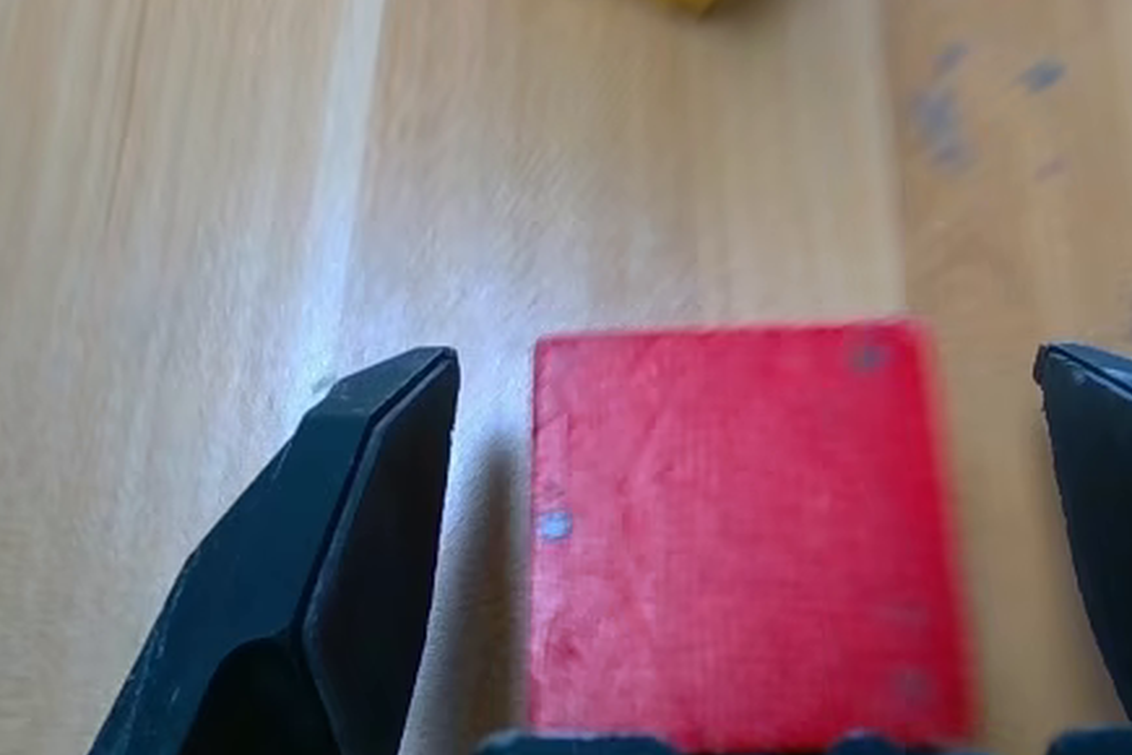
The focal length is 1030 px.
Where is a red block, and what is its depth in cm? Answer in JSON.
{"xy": [750, 592], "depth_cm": 9.6}
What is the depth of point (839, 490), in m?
0.100
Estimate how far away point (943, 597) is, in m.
0.095
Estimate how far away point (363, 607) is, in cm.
9.3
